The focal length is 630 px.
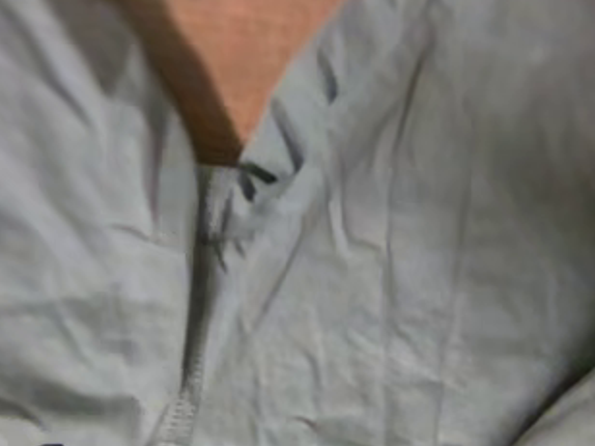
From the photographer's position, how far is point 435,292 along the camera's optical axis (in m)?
0.27

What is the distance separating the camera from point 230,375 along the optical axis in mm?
270

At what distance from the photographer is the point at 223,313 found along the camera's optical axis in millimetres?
278

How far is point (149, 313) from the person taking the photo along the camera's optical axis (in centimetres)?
28.3

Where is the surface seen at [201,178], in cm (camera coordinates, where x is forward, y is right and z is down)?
(29.6, -4.3, -2.0)

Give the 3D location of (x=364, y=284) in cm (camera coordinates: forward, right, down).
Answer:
(27.1, 2.9, 2.7)

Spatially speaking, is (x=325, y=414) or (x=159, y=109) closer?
(x=325, y=414)

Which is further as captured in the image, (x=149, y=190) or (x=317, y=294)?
(x=149, y=190)

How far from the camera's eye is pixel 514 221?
26.7 cm

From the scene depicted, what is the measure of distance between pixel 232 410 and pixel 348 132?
13.4 centimetres

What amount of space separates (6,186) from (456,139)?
21.2 centimetres

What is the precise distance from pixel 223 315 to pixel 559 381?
0.15 m

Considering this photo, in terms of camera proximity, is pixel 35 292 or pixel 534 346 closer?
pixel 534 346

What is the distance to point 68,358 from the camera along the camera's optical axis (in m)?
0.28

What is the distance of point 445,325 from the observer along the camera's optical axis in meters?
0.26

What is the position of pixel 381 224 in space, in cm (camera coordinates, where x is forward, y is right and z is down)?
(27.6, 3.8, 0.1)

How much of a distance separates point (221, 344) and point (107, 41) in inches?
5.97

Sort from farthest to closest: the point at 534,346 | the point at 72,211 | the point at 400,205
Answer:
1. the point at 72,211
2. the point at 400,205
3. the point at 534,346

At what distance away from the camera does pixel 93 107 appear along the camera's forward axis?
29.6cm

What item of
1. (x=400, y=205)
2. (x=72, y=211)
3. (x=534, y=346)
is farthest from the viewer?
(x=72, y=211)

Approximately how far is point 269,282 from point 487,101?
0.420 ft

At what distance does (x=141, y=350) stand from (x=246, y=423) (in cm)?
5.7

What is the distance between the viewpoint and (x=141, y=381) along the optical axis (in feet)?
0.91
